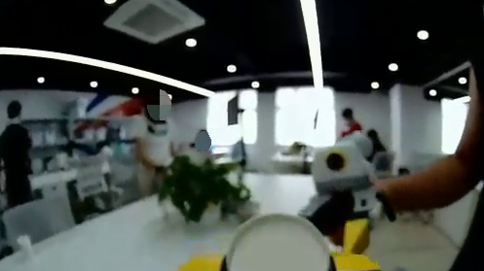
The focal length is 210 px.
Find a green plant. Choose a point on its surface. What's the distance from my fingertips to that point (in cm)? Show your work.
Where the fingertips would meet: pixel (268, 246), depth ≈ 12.4 cm
Green plant: pixel (194, 186), depth ≈ 73.5 cm
Forward = object depth - fingertip depth = 73.5 - 12.4 = 61.1 cm
Right of the fingertips ≈ -29.1 cm
Down from the fingertips ≈ 2.1 cm
Distance = sqrt(forward^2 + right^2 + down^2) = sqrt(61.1^2 + (-29.1)^2 + 2.1^2) = 67.7 cm
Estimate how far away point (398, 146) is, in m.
4.17
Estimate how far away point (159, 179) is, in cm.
135.1
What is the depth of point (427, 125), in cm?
378.3
